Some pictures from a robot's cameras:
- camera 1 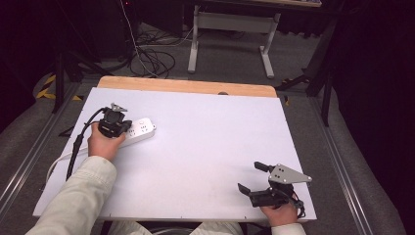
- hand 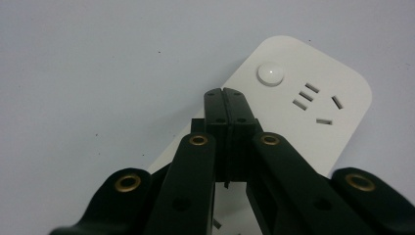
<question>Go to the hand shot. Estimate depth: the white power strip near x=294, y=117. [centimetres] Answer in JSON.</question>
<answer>{"answer_cm": 11.0}</answer>
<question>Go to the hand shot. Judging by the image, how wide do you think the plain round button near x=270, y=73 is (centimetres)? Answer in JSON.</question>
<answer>{"answer_cm": 1.4}</answer>
